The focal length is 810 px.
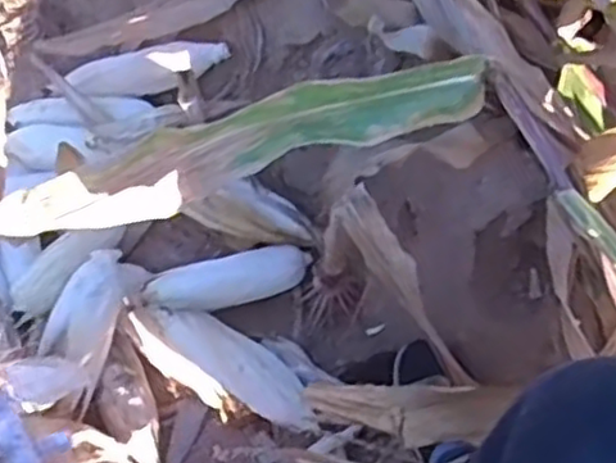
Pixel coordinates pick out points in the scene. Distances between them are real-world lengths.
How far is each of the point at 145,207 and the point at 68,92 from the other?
320mm

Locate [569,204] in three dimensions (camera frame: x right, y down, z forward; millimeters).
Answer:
(258, -27, 797)

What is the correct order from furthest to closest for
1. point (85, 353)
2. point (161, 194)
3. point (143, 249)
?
point (143, 249) > point (85, 353) > point (161, 194)

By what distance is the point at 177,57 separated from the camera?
1056 millimetres

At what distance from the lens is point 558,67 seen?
100.7 cm

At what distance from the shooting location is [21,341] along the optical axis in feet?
2.900

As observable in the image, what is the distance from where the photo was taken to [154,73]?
1064mm

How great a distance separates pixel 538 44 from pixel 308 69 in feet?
0.955

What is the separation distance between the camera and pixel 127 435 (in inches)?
35.10

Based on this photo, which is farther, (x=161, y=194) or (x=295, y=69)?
(x=295, y=69)

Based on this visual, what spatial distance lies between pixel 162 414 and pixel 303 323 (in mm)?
197

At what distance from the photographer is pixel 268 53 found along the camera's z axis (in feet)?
3.421

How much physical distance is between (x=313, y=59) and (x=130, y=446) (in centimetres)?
52.2

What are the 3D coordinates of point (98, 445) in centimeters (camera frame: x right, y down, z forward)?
(-22.1, 22.6, 85.5)

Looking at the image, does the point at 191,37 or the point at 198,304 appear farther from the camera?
the point at 191,37

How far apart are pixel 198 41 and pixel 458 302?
48.0 cm

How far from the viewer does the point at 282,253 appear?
985 millimetres

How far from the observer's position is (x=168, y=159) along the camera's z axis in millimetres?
792

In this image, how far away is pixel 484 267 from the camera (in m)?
0.931

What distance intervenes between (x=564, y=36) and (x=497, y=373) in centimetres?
43.4

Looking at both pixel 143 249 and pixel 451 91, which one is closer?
pixel 451 91

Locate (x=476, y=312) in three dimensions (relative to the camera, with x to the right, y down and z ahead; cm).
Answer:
(19.6, 9.4, 94.0)

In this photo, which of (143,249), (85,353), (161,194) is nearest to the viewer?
(161,194)
